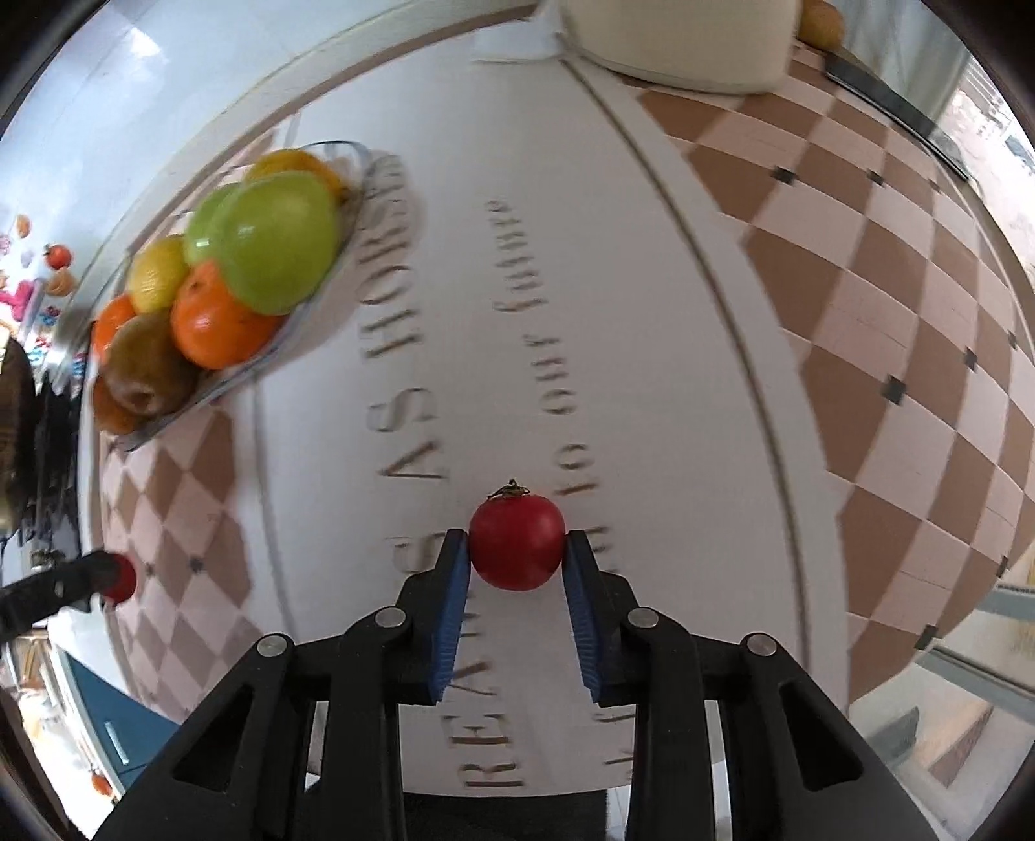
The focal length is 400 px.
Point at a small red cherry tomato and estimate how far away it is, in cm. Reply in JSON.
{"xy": [515, 532], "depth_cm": 11.5}
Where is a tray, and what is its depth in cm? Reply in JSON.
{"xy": [350, 159], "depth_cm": 16.1}
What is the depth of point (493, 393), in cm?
15.2
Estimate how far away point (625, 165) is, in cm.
15.5
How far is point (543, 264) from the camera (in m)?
0.156
